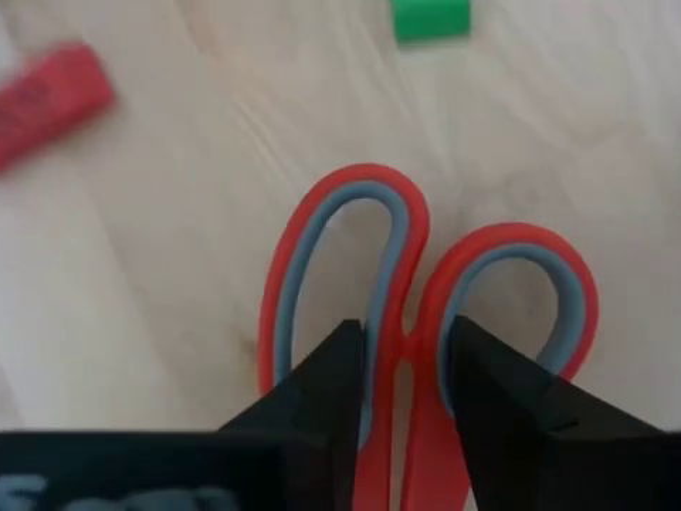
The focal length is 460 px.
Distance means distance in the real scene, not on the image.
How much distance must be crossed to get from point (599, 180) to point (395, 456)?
0.085m

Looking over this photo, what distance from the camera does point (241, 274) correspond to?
0.413 feet

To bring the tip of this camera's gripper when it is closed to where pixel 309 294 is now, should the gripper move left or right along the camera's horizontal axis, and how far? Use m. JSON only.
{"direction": "left", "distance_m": 0.023}

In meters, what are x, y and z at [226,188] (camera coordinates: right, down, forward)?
(-0.031, -0.018, 0.127)

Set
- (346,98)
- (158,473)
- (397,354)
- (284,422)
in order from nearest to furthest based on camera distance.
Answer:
1. (158,473)
2. (284,422)
3. (397,354)
4. (346,98)

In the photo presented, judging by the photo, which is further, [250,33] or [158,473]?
[250,33]

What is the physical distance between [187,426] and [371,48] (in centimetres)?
11.4

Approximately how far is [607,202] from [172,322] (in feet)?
0.391

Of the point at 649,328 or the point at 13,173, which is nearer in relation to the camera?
the point at 649,328

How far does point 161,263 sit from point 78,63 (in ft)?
0.200

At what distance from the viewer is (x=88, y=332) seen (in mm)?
132

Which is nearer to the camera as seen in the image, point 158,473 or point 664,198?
point 158,473

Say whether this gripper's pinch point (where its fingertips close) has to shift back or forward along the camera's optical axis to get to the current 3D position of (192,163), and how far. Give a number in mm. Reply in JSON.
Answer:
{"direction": "forward", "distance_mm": 20}

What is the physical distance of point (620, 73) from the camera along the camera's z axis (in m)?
0.113

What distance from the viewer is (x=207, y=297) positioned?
0.127 m

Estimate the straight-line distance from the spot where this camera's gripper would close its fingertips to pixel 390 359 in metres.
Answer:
0.011

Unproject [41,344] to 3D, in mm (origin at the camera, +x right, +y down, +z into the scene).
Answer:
(-86, 26, 134)

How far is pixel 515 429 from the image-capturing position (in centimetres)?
6.5

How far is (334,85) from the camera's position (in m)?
0.124

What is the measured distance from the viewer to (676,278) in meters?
0.110

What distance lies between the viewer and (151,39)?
5.19 inches

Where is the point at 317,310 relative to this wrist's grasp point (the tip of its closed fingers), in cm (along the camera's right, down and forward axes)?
(-2.1, -0.5, 1.4)

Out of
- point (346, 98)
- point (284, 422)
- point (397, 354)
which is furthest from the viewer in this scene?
point (346, 98)

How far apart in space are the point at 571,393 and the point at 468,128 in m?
0.074

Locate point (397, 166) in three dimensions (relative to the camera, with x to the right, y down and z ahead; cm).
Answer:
(1.5, -2.3, 12.0)

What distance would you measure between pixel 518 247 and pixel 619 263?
3.5 centimetres

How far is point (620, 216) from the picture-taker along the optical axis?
112 mm
